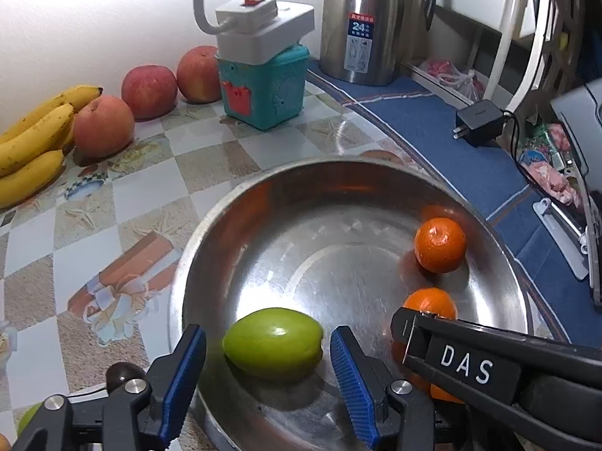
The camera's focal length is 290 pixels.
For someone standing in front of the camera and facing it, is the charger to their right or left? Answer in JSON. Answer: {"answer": "left"}
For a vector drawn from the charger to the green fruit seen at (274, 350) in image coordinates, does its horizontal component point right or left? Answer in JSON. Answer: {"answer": "left"}
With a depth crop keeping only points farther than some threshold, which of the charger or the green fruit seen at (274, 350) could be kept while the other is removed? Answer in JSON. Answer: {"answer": "the charger"}
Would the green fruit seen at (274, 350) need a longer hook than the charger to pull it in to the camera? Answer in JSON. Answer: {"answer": "no"}
